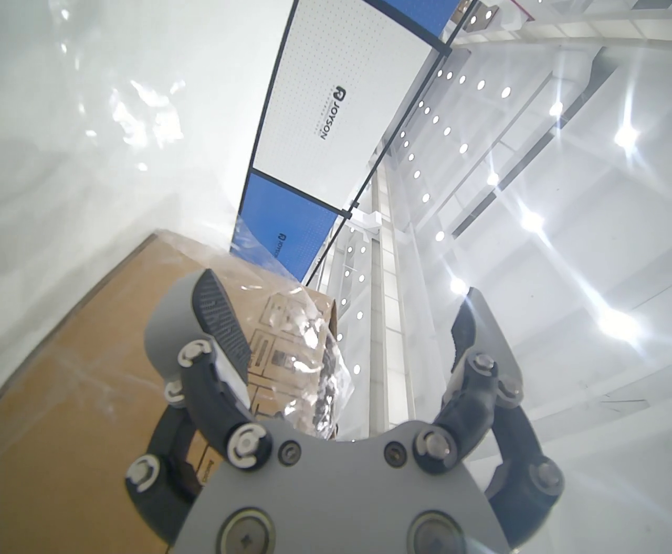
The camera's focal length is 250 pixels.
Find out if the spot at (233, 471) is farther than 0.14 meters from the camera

no

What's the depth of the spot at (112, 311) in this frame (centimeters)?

15.1

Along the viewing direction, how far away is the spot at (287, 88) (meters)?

1.875

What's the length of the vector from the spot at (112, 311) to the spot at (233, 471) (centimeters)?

15.1

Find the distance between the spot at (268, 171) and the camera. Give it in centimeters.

231.3

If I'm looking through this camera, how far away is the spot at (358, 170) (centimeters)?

224.3

